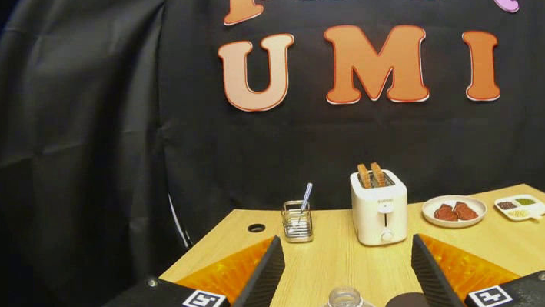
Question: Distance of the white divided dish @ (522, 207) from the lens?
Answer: Its depth is about 17.4 inches.

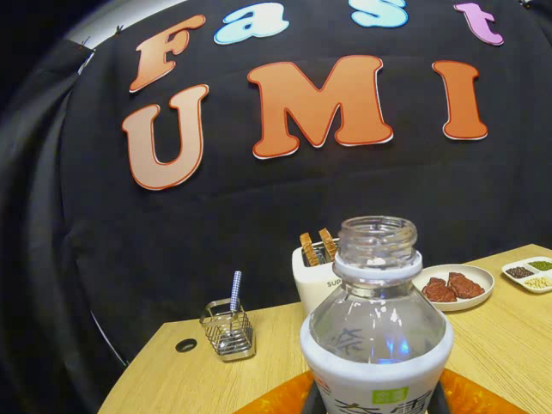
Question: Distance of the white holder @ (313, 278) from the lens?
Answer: Its depth is about 14.6 inches.

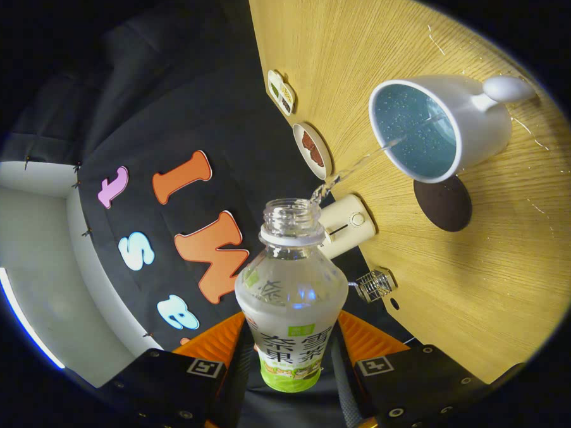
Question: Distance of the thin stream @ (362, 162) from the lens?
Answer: Its depth is about 14.4 inches.

